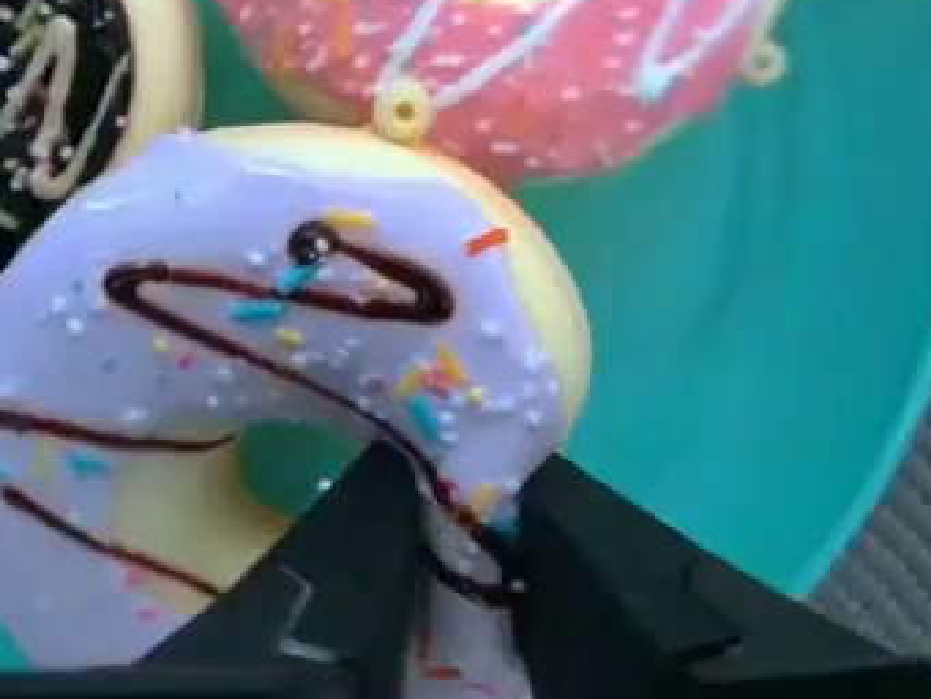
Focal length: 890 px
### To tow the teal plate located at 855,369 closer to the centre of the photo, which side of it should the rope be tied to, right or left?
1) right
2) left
2) left

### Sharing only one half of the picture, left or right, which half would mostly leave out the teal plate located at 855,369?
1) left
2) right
1) left

